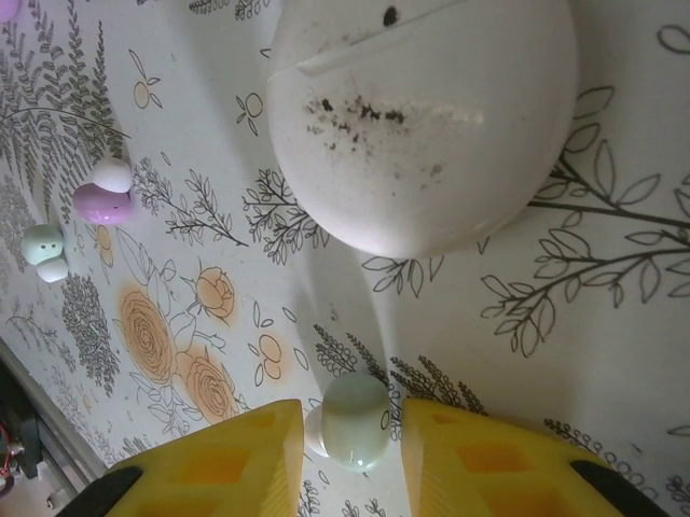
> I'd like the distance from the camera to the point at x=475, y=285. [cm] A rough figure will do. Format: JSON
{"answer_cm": 8}
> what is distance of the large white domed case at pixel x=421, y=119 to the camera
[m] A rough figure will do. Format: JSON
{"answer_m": 0.05}
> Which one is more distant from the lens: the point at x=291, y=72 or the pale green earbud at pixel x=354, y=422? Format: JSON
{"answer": "pale green earbud at pixel x=354, y=422"}
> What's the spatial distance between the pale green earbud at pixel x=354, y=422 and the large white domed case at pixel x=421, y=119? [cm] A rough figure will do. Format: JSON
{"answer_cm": 6}
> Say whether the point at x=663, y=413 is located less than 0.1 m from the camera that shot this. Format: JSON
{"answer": true}
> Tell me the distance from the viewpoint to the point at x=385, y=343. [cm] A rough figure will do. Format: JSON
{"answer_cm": 9}
